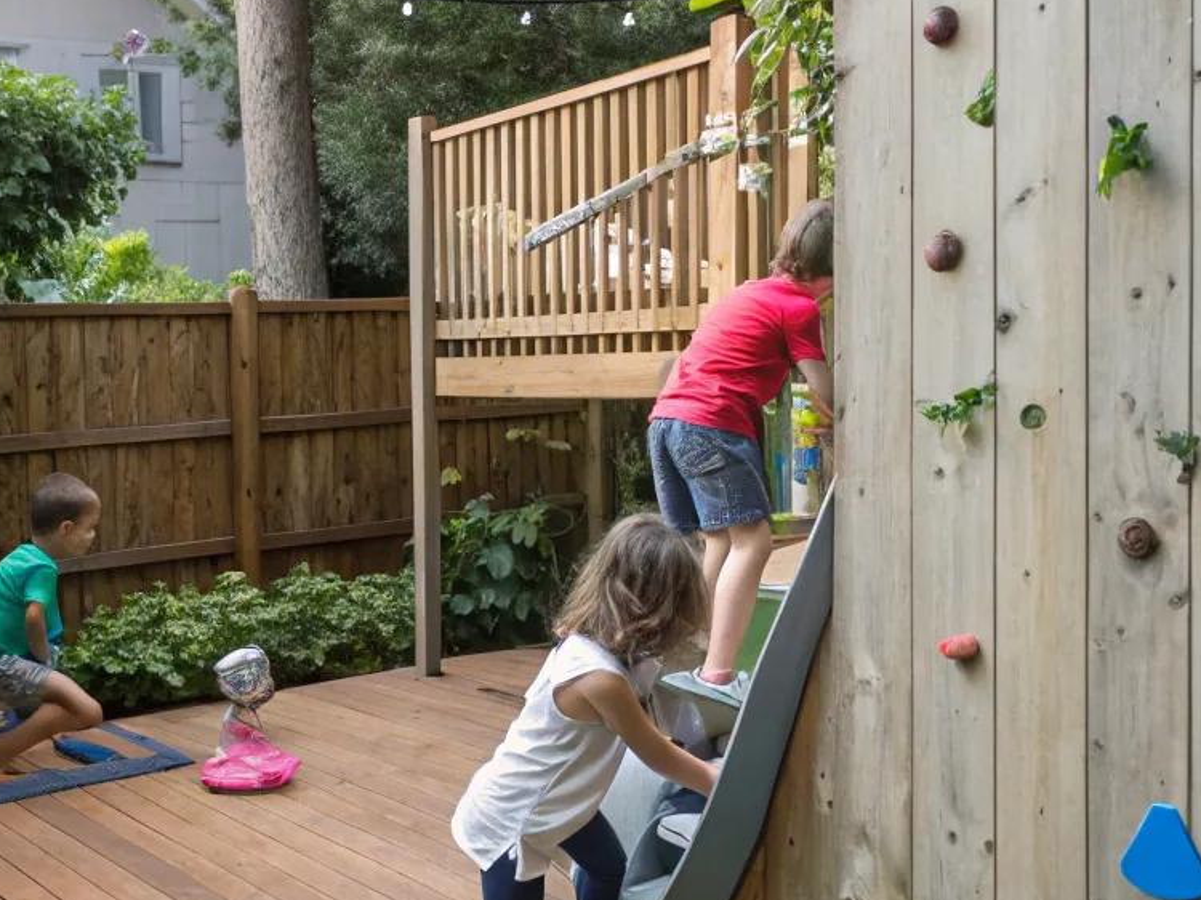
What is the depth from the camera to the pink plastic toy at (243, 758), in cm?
478.5
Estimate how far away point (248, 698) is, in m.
4.953
